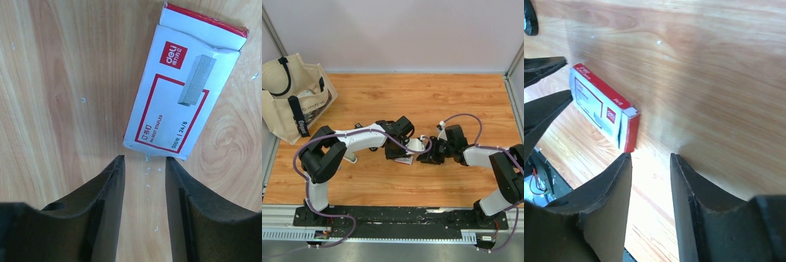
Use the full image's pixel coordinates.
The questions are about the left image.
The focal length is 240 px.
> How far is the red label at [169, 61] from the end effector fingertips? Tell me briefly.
The fingertips are 67 millimetres from the red label at [169, 61].
